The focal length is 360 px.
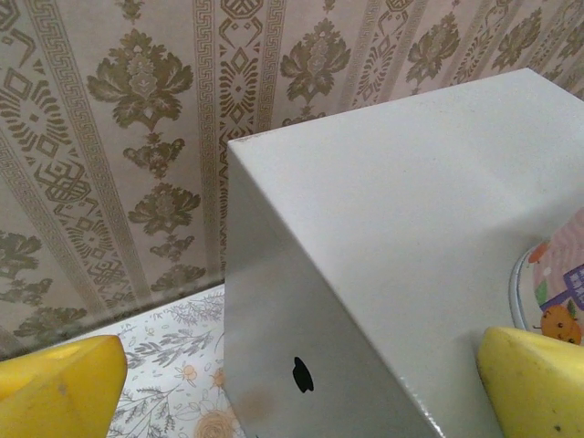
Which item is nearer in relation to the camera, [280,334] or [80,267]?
[280,334]

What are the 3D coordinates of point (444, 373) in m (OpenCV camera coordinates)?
(0.038, 0.040, 0.090)

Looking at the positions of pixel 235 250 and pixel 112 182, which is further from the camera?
pixel 112 182

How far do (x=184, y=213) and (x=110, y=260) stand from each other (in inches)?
3.56

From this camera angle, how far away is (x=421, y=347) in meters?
0.094

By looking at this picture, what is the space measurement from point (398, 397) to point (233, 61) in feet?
0.818

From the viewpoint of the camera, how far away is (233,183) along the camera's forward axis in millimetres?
142

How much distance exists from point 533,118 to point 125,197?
11.97 inches

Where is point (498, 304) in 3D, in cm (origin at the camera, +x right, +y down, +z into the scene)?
(6.1, 2.6, 10.6)

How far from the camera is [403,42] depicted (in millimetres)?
332

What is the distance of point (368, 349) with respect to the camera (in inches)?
3.72

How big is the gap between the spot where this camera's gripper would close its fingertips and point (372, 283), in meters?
0.028

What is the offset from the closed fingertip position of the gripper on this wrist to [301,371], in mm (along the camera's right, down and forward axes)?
(1, 28, 52)

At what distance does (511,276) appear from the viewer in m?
0.114

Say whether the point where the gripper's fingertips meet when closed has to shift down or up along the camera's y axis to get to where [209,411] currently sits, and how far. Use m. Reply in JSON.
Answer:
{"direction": "down", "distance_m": 0.174}

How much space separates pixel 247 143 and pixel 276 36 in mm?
172

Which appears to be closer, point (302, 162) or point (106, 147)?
point (302, 162)

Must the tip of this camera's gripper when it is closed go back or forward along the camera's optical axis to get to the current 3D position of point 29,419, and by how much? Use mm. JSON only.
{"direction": "back", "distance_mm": 31}

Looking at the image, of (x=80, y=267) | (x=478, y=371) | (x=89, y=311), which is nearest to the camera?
(x=478, y=371)

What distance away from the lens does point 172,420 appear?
14.67 inches

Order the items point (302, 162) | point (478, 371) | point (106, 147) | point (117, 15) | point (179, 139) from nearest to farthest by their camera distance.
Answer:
1. point (478, 371)
2. point (302, 162)
3. point (117, 15)
4. point (106, 147)
5. point (179, 139)

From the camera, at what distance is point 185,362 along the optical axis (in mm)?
411

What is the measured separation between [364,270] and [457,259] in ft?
0.108

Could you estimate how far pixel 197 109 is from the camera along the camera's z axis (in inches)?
11.02

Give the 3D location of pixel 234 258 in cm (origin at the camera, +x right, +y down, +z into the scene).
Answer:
(-3.1, 2.0, 17.8)

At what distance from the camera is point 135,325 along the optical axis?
1.405 feet

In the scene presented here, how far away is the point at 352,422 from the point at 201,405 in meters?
0.323
